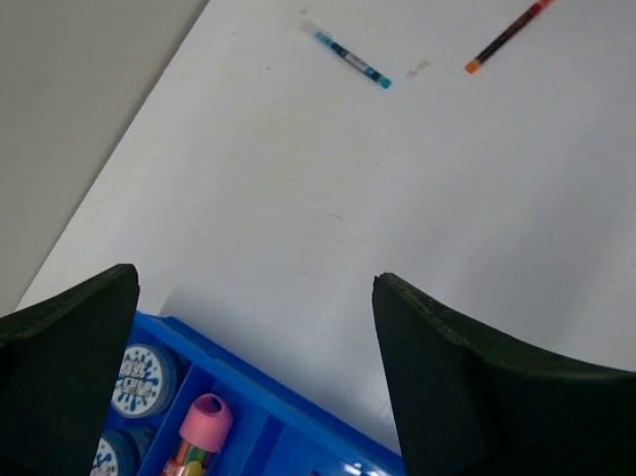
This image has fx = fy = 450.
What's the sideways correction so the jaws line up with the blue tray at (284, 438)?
Right 1.9 cm.
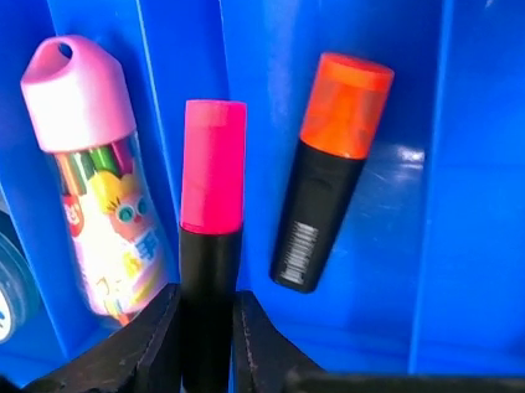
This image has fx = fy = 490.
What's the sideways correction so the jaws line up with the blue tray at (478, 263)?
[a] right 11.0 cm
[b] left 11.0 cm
[a] right 11.0 cm
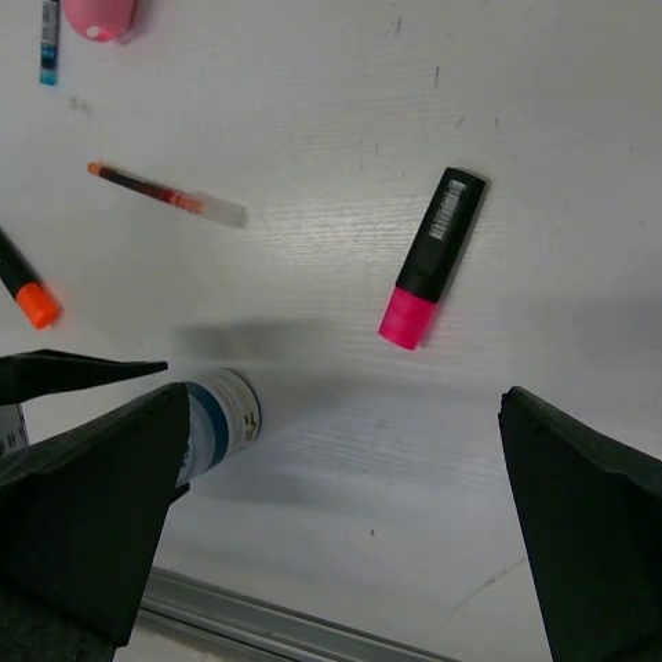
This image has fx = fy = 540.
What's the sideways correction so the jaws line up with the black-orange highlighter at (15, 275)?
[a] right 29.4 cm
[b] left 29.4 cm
[b] left 29.4 cm
